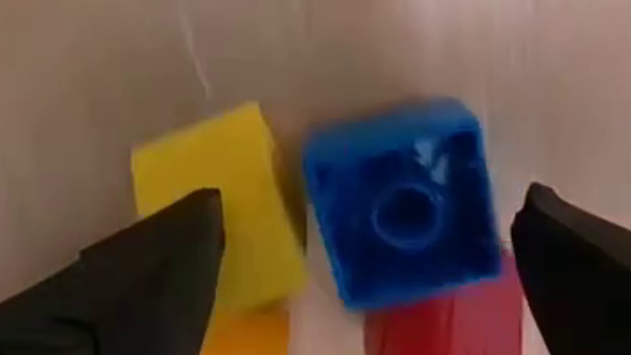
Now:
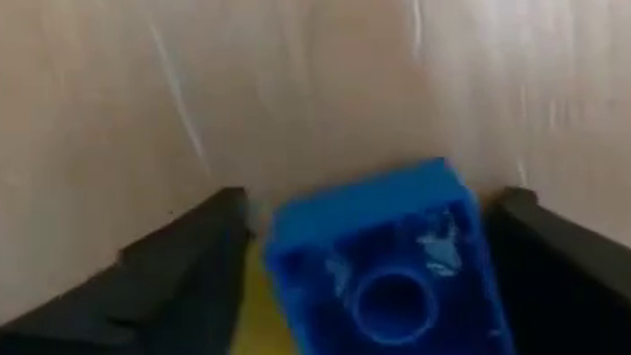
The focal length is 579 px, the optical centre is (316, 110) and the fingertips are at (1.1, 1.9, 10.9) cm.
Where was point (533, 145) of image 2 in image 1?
[495, 88]
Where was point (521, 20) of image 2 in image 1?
out of view
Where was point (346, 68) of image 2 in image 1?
[342, 14]
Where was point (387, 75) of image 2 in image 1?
[377, 21]
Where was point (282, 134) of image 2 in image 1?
[282, 68]
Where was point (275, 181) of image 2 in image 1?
[273, 106]
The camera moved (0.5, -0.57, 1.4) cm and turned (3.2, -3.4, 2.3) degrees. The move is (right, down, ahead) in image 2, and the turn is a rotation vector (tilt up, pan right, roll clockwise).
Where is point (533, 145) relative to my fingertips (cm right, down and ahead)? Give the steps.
Same point in image 1: (495, 88)
Lens distortion: small
With the camera's turn undone = (495, 88) rotated by (-3.2, 3.4, -2.3) degrees = (533, 112)
Parallax in y = 112 - 145 = -33 px
Pixels from centre = 112 - 110 = 2 px
Depth = (focal length × move down - pixels from centre × move ahead) / parallax = (579 × (-0.57) - 2 × 1.4) / (-33) = (-330.03 - 2.8) / (-33) = -332.83 / (-33) = 10.1 cm
Right of the camera = (x - centre x) × depth / focal length = (533 - 316) × 10.1 / 579 = 3.8 cm
Down from the camera = (y - centre y) × depth / focal length = (145 - 110) × 10.1 / 579 = 0.6 cm
Offset = (right, down, depth) - fingertips = (3.8, 0.6, 10.1) - (1.1, 1.9, 10.9) = (2.7, -1.3, -0.8) cm
Between the fingers? maybe
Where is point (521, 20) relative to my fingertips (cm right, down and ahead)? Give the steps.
Same point in image 1: out of view, so can't triangulate
Depth by eye ≈ 9.1 cm
Right of the camera = (x - centre x) × depth / focal length = (521 - 316) × 9.1 / 579 = 3.2 cm
Down from the camera = (y - centre y) × depth / focal length = (20 - 110) × 9.1 / 579 = -1.4 cm
Offset = (right, down, depth) - fingertips = (3.2, -1.4, 9.1) - (1.1, 1.9, 10.9) = (2.1, -3.3, -1.8) cm
Between the fingers? no
